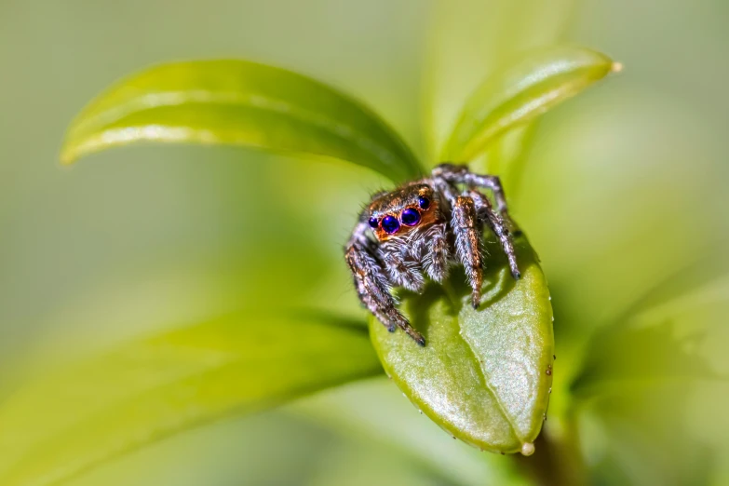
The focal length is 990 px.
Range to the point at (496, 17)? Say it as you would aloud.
Two inches.
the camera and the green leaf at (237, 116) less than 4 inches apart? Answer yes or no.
Yes.
